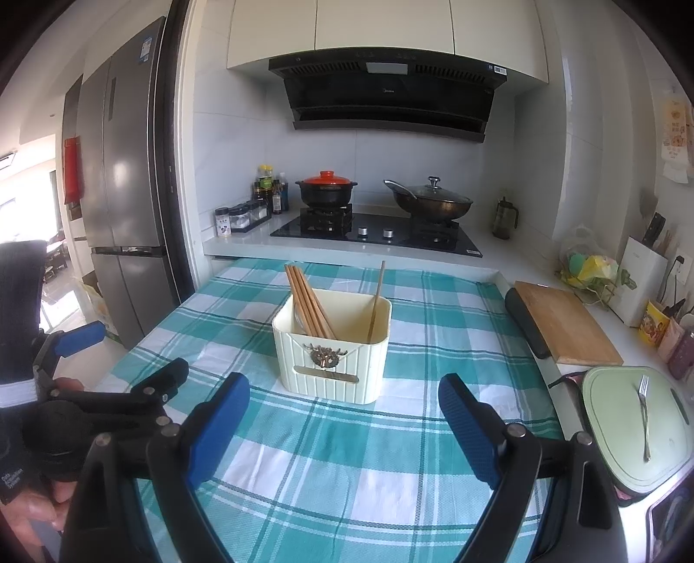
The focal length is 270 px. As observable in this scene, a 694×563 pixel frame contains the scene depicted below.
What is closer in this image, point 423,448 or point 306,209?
point 423,448

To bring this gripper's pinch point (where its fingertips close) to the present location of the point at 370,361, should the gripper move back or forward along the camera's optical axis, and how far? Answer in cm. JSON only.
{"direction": "forward", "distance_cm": 21.3}

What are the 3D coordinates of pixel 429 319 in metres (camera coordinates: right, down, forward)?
(0.198, 0.045, 0.591)

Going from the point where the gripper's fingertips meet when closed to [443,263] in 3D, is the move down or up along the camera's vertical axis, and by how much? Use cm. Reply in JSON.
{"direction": "up", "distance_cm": 14.4}

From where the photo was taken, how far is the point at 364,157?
3.791 ft

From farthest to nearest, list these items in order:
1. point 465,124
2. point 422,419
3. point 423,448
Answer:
point 465,124
point 422,419
point 423,448

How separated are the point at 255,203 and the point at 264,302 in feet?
1.982

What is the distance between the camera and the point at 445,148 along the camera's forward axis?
104.3 centimetres

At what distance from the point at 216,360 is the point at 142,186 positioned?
32.92 inches

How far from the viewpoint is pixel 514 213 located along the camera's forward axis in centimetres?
96.2

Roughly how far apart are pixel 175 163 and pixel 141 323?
945mm

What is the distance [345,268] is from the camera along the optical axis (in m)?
0.806

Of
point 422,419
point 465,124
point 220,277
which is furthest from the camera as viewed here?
point 465,124

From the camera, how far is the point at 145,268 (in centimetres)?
95.0

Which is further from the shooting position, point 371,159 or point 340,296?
point 371,159

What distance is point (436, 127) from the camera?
93.9 cm

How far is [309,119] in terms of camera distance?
103.1cm

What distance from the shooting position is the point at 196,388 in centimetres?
39.5

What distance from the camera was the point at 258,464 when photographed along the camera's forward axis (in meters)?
0.293

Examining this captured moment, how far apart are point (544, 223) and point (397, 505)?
0.985 metres

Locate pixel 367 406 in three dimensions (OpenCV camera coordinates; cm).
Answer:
(3.8, 16.4, 38.8)

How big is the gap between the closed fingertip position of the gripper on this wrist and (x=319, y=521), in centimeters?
24.4

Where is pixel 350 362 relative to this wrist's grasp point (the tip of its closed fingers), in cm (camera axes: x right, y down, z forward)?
(0.9, 4.7, 21.9)

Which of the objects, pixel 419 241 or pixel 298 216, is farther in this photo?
pixel 298 216

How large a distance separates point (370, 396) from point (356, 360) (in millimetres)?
79

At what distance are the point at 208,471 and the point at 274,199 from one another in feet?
4.280

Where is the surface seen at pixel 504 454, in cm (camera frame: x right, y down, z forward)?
(5.6, 5.3, 6.8)
